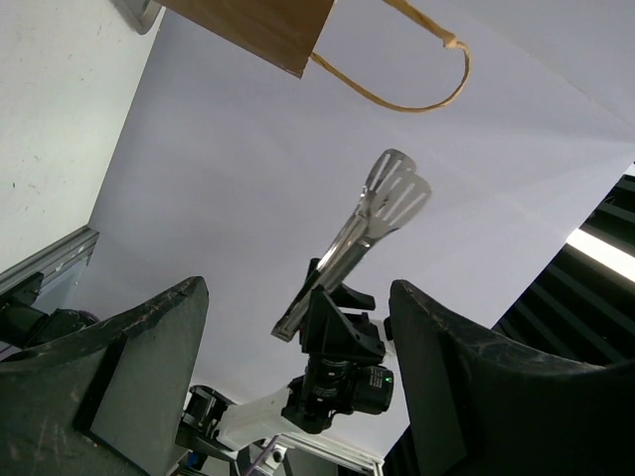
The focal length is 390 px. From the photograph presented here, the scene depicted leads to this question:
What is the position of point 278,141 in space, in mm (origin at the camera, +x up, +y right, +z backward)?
(194, -78, -789)

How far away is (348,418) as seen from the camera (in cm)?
101.6

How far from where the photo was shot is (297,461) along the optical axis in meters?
1.132

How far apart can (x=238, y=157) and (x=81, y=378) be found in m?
0.765

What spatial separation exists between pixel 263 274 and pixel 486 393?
832mm

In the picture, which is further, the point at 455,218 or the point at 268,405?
the point at 455,218

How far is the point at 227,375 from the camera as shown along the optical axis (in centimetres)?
98.1

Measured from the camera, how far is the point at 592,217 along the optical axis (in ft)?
7.619

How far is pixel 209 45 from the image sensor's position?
28.51 inches

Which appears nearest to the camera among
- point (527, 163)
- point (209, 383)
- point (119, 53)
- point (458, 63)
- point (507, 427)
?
point (507, 427)

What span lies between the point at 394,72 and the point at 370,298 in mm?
464

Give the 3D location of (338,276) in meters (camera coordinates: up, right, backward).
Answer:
(-0.045, 0.024, -0.458)

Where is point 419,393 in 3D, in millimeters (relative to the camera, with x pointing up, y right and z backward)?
(-44, 29, -110)

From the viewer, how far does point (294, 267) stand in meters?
0.880

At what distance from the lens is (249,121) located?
0.775 m

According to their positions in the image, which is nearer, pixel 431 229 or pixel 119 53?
pixel 119 53

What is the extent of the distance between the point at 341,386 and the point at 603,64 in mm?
680

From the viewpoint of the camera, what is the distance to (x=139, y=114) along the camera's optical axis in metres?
0.758

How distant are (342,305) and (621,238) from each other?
2.217 metres

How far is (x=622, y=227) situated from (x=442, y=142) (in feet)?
6.244

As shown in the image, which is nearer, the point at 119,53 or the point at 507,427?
the point at 507,427

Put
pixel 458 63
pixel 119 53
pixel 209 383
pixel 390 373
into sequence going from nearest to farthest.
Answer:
pixel 390 373, pixel 119 53, pixel 458 63, pixel 209 383

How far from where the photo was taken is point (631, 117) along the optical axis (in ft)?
2.535
